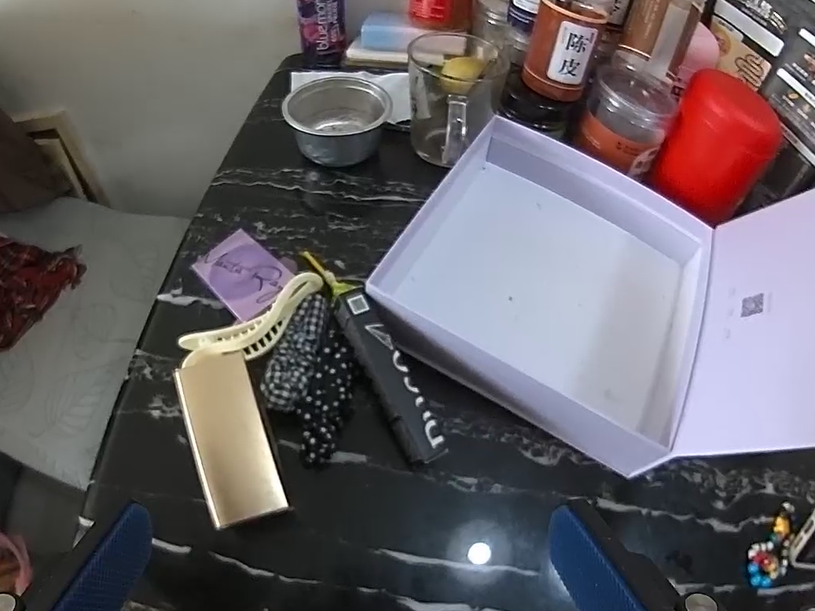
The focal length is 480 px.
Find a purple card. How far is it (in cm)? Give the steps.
Position in the image: (236, 271)
Edge pixels: (218, 297), (267, 251)
Apparent size = √((267 - 218)² + (297 - 251)²) = 67 px
True size ≈ 5.0 cm
Depth = focal length · true size / apparent size = 480 · 5.0 / 67 = 35.8 cm
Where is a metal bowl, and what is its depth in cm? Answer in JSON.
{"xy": [336, 115], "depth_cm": 44.3}
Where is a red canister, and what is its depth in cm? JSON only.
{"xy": [725, 136], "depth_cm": 28.1}
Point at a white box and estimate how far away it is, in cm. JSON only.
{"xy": [646, 334], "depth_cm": 33.8}
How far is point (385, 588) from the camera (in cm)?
27.4
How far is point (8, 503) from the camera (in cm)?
96.6
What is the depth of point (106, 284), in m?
0.728
